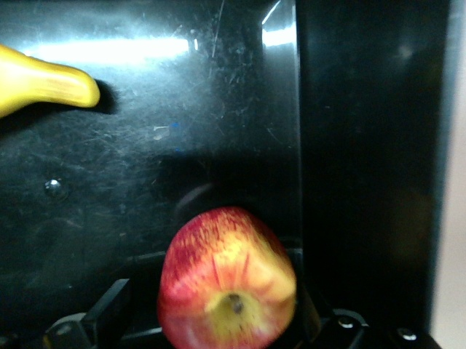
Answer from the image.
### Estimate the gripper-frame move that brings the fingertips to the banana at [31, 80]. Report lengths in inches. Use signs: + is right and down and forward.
-3.1, -4.3, -1.2

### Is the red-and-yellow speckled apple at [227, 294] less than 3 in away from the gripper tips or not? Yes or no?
yes

